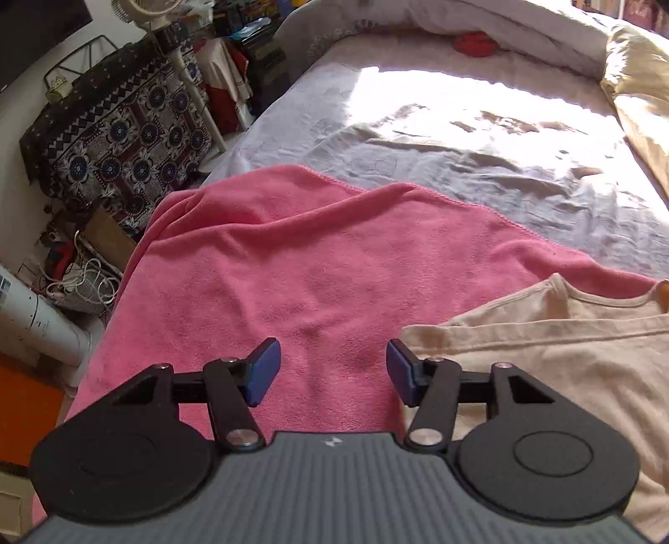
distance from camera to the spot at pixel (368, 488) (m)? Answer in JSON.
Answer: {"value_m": 0.047}
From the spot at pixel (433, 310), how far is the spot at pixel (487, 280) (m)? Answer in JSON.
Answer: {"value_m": 0.056}
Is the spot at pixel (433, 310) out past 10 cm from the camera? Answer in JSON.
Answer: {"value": true}
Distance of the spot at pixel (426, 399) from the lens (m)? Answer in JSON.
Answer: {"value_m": 0.078}
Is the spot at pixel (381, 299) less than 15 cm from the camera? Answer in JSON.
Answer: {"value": false}
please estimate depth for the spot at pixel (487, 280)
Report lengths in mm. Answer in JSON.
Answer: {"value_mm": 238}
